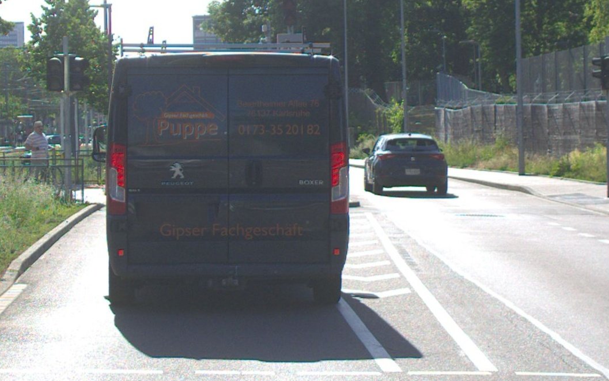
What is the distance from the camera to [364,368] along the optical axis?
13.0 m

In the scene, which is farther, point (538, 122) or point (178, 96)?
point (538, 122)

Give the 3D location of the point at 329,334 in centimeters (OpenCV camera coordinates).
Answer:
(19, 109, 1512)

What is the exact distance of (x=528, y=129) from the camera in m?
69.2

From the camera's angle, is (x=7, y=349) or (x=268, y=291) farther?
(x=268, y=291)

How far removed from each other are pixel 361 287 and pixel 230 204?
369 cm

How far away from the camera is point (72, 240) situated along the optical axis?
26.5m

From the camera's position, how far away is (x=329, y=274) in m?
15.8

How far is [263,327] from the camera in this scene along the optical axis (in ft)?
51.0

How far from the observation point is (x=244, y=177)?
1579 centimetres

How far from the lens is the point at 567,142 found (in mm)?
63520

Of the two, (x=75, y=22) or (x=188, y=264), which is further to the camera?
(x=75, y=22)

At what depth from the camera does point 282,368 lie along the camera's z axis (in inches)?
514

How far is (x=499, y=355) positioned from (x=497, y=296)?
4659mm

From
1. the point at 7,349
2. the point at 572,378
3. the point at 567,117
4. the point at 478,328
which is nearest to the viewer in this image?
the point at 572,378

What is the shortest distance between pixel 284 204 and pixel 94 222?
1589 cm

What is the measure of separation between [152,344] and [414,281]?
6461 millimetres

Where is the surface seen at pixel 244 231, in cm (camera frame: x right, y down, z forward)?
(-48, 33, 1582)

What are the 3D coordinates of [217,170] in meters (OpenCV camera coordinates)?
(-0.70, -0.16, 15.81)

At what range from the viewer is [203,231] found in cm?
1579

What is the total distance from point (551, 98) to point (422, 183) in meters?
21.6

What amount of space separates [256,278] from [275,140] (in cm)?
110

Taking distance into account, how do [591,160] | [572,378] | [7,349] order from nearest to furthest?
[572,378] < [7,349] < [591,160]
